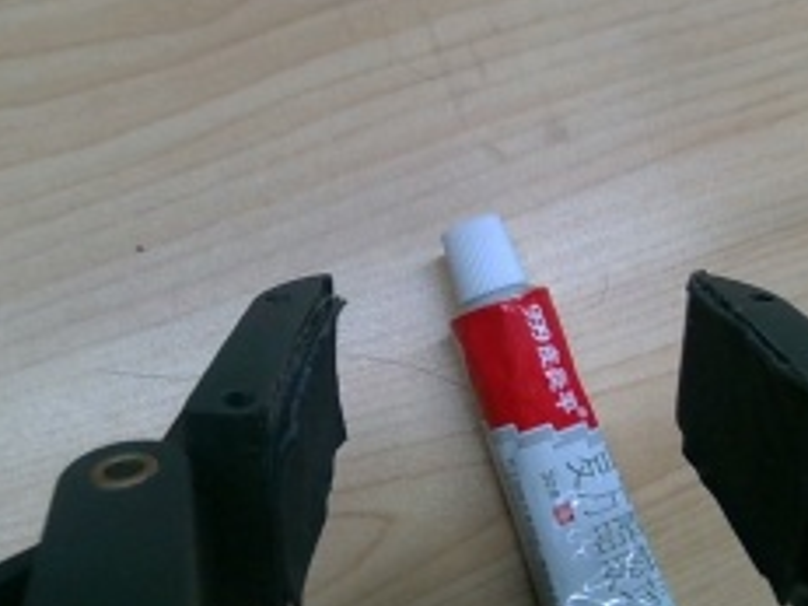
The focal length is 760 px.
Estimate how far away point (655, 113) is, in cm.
18.7
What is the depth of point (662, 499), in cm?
16.3
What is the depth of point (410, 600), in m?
0.153
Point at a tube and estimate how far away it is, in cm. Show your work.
Position in the image: (547, 485)
Edge pixels: (506, 500), (609, 457)
Apparent size = √((609 − 506)² + (500 − 457)²) = 112 px
Physical size ≈ 2.2 cm
Distance from the camera = focal length × physical size ÷ apparent size = 760 × 2.2 ÷ 112 = 14.9 cm
